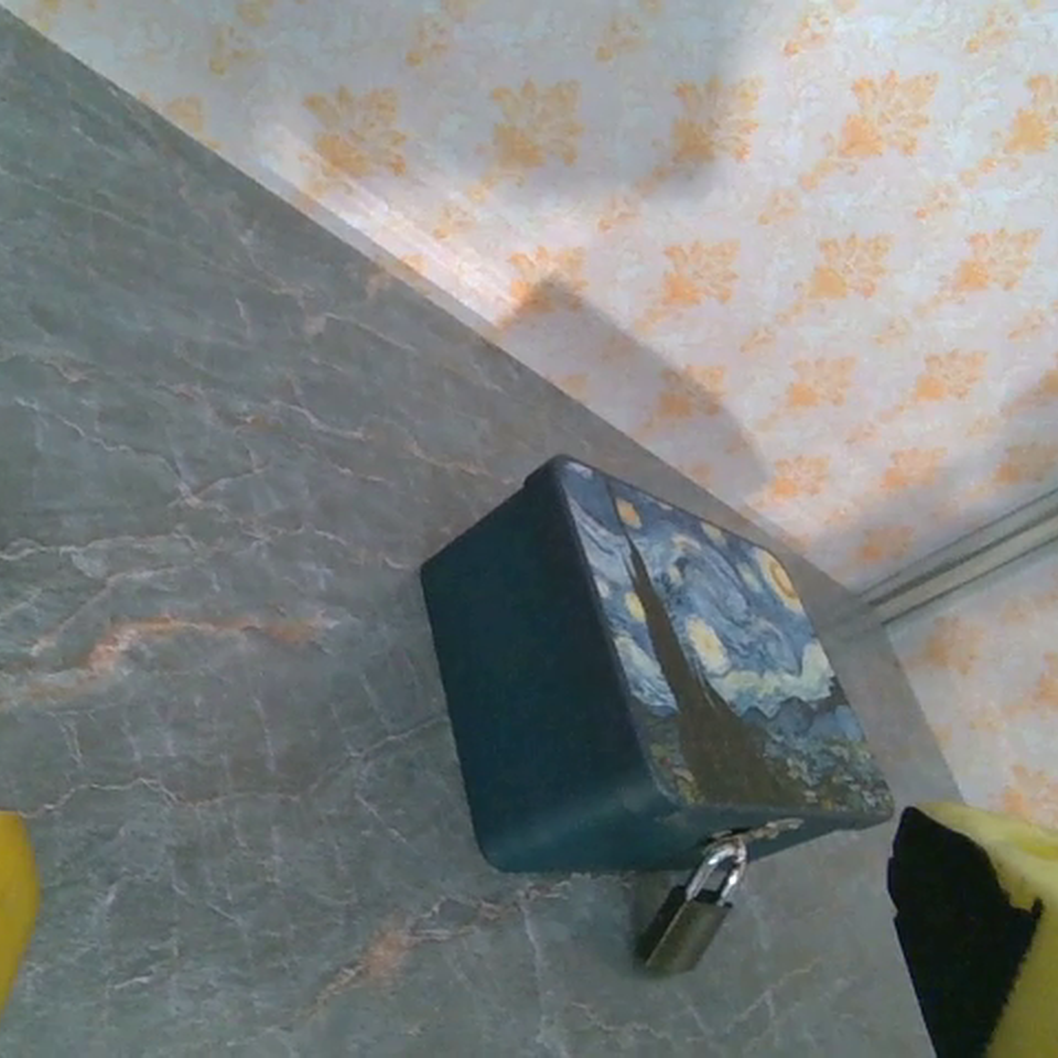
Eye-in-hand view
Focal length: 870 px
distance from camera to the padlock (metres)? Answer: Approx. 0.304 metres.
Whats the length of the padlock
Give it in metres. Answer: Approx. 0.055 metres.
